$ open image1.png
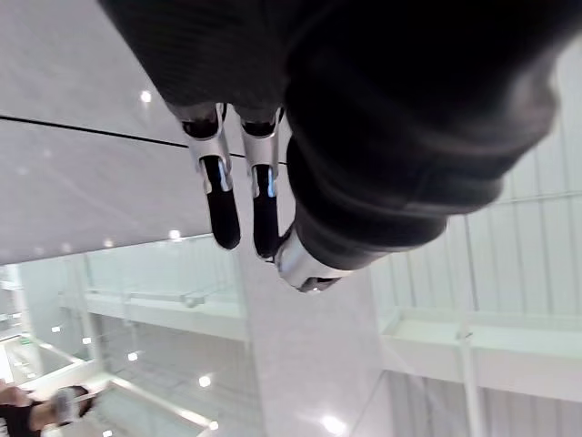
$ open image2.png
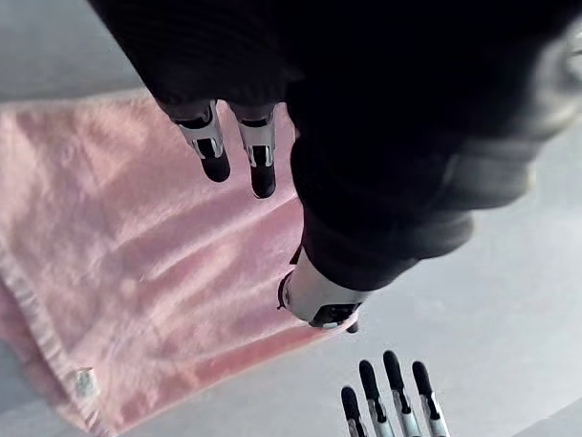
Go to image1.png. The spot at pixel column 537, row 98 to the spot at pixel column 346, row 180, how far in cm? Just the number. 3.6
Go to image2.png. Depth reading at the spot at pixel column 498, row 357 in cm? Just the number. 54.9
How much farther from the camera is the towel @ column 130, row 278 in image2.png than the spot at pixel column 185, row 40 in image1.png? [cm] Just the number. 19.1
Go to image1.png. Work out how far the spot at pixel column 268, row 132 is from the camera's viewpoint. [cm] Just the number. 13.1
